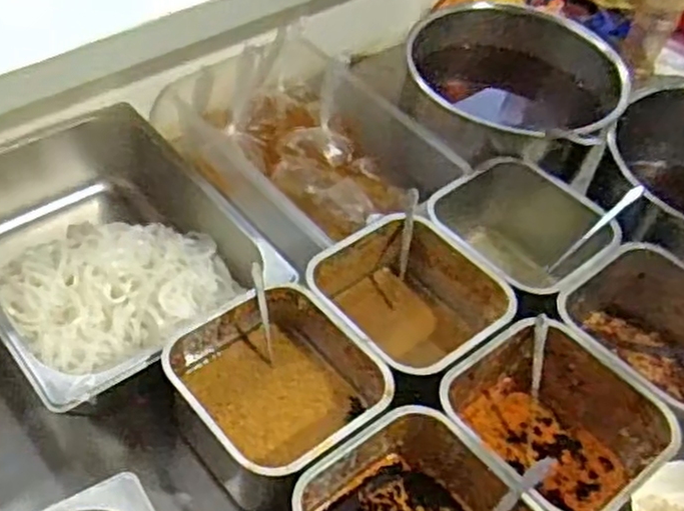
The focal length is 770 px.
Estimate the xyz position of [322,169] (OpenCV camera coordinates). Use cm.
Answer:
(-2.4, -10.3, 92.5)

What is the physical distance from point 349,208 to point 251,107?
0.20m

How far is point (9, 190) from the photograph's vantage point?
83.4 centimetres

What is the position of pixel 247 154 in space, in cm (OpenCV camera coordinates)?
(-11.3, -12.1, 91.5)

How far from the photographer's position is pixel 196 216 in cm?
81.6

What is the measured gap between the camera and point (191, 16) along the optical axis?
2.582ft

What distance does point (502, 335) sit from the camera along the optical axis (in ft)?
2.34

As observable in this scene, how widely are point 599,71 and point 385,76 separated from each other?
30.2 cm

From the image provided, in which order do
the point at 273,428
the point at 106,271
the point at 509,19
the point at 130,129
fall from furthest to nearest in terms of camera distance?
the point at 509,19 → the point at 130,129 → the point at 106,271 → the point at 273,428

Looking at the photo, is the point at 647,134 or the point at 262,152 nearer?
the point at 262,152

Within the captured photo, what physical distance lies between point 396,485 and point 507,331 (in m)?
0.17

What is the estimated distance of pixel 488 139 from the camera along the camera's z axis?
89.1 centimetres

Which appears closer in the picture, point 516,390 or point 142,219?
point 516,390

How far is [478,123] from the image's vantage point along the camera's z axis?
34.79 inches

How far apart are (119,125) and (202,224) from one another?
0.17 metres

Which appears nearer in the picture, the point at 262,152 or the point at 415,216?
the point at 415,216

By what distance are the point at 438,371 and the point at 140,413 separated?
295mm

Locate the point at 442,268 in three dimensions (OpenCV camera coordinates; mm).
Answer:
(98, 13, 796)

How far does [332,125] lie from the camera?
95.7cm

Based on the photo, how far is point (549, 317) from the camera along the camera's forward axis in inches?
28.90

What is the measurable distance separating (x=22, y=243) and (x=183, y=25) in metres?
0.30

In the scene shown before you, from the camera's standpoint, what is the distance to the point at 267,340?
0.71 metres

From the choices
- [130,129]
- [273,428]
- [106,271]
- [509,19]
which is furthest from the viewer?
[509,19]
